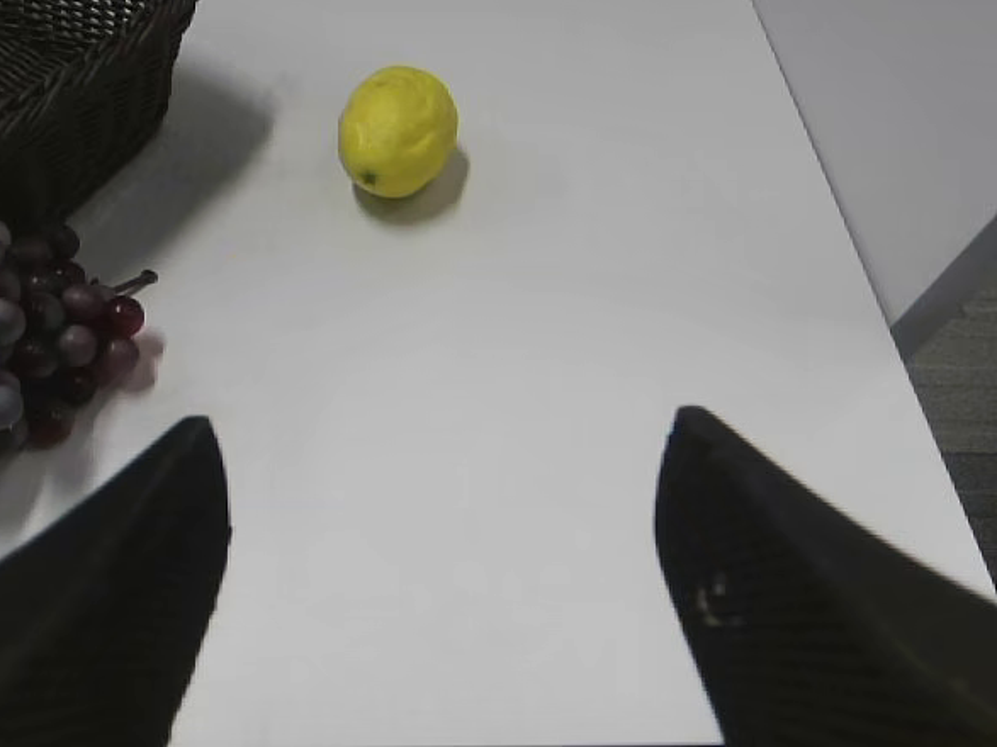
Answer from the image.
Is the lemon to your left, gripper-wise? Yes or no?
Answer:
Yes
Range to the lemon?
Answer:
Roughly 41.6 centimetres
